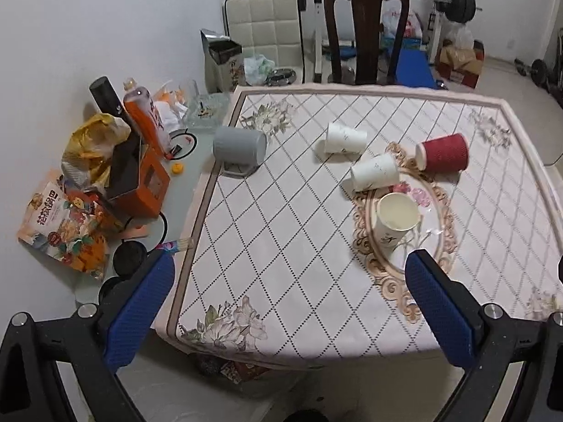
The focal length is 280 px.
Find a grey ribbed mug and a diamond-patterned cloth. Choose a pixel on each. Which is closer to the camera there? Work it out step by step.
Grey ribbed mug: pixel (233, 146), depth ≈ 59.4 cm
Diamond-patterned cloth: pixel (279, 287), depth ≈ 46.1 cm
Comparison: 46.1 < 59.4
Closer to the camera: diamond-patterned cloth
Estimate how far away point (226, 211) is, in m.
0.572
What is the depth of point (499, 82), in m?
2.036
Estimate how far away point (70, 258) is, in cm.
42.0
